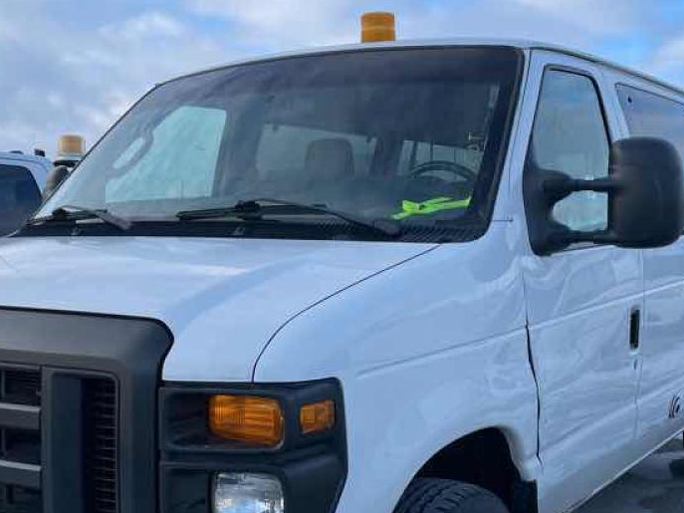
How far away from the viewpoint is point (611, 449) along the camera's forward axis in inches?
151

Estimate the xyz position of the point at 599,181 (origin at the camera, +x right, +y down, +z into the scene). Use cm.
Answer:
(79, -23, 311)

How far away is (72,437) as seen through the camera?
2.20 meters

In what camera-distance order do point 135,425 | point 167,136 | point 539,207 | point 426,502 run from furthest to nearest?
point 167,136 > point 539,207 > point 426,502 > point 135,425

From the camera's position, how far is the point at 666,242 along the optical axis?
10.2 ft

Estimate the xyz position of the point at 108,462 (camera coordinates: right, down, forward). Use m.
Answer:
(-0.52, 0.46, 2.22)

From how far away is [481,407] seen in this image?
2791 millimetres

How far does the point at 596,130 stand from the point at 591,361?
2.97 ft

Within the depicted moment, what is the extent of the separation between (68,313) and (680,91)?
3.87m

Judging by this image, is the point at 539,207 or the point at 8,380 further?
the point at 539,207

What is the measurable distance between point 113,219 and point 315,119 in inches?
30.0

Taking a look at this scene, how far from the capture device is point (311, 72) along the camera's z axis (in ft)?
12.2

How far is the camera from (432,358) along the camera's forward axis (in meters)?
2.58

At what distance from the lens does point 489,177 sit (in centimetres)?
309

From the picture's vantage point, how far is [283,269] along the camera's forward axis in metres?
2.54

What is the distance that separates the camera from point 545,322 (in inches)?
125

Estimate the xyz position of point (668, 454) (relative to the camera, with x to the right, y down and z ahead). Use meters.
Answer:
(2.23, 1.35, 6.74)

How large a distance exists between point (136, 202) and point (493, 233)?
1.26m

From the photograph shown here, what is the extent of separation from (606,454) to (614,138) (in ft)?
4.02

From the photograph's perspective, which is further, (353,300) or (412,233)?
(412,233)

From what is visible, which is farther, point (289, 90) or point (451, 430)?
point (289, 90)

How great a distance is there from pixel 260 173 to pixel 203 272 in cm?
88

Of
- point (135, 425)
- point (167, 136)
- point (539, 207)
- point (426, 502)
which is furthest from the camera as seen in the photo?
point (167, 136)
